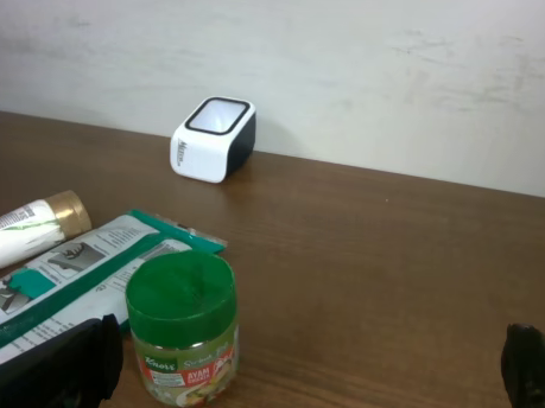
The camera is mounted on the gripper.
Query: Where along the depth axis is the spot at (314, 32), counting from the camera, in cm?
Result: Estimated at 54.6cm.
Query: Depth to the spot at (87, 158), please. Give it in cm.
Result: About 60.8cm.
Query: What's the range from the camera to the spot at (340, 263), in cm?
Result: 39.9cm from the camera.
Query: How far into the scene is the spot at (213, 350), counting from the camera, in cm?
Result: Close to 23.5cm.
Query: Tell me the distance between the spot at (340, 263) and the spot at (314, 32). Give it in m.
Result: 0.342m or so.
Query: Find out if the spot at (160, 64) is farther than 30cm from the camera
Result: yes
